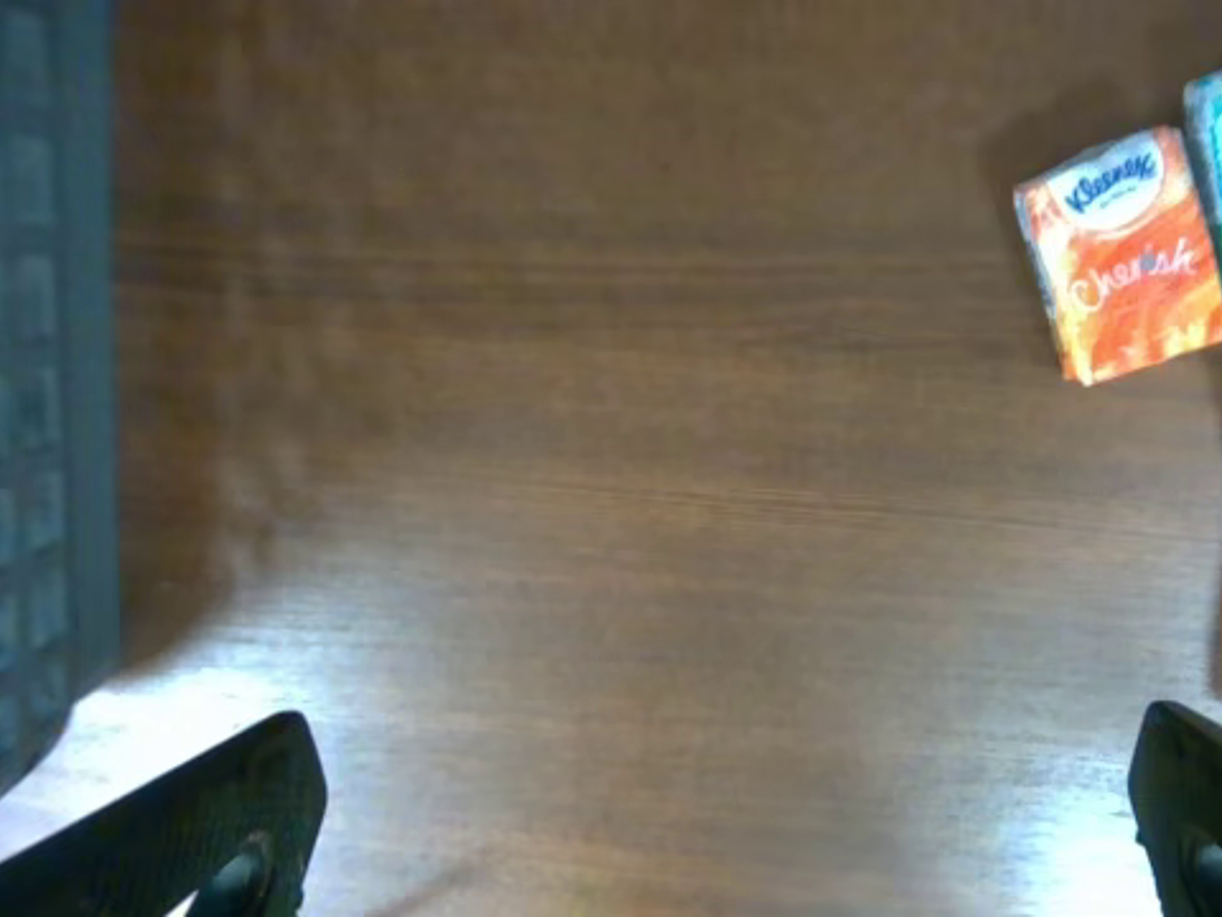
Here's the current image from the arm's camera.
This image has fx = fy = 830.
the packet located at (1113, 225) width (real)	5.6 cm.
